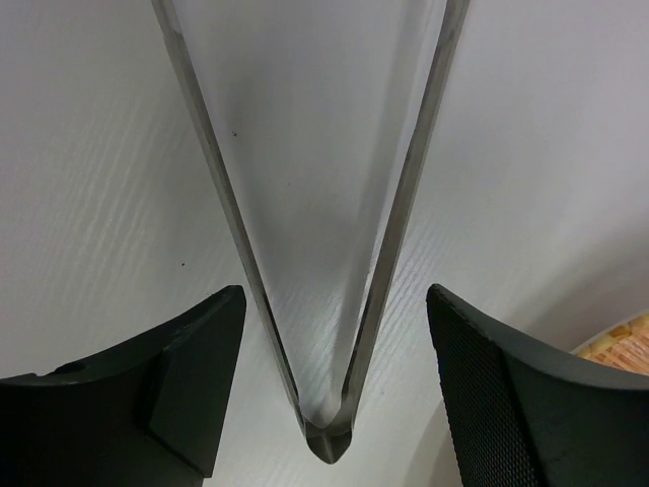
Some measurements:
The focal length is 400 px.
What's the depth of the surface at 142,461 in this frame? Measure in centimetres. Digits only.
7.6

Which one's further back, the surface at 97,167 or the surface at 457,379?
surface at 97,167

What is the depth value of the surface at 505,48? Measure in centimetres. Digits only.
17.9

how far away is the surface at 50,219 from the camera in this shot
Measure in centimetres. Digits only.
16.2

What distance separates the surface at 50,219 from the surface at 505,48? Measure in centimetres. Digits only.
21.2

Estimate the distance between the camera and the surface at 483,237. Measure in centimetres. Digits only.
19.7

